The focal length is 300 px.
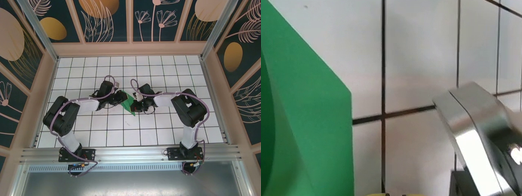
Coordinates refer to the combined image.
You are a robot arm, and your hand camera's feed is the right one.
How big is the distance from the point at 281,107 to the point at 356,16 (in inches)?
2.54

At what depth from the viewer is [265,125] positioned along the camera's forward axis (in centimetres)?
12.4

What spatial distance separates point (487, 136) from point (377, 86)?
82 millimetres

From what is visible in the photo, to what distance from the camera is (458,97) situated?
0.138m

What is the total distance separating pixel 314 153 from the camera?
0.144m

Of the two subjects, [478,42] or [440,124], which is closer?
[440,124]

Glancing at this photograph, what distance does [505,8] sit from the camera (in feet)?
1.142

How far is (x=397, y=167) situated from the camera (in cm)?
20.0

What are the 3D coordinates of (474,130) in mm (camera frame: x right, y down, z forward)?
(32, 12, 115)

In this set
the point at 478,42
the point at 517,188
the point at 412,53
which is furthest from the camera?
the point at 478,42

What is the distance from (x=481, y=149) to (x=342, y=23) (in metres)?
0.092

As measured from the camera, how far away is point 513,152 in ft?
0.347

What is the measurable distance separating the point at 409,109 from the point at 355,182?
0.208ft

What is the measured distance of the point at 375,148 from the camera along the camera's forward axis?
0.592 ft

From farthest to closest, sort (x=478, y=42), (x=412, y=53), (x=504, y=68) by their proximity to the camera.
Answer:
(x=504, y=68) → (x=478, y=42) → (x=412, y=53)

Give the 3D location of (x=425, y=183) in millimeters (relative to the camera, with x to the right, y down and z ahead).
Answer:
(26, 66, 229)

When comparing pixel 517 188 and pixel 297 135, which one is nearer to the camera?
pixel 517 188

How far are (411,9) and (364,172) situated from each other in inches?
4.35

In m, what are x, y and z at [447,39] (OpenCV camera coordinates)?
(0.046, -0.048, 0.243)

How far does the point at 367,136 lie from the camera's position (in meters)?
0.174

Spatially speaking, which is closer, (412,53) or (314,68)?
(314,68)

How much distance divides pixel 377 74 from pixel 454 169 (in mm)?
135

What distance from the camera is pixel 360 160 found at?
17.1 cm
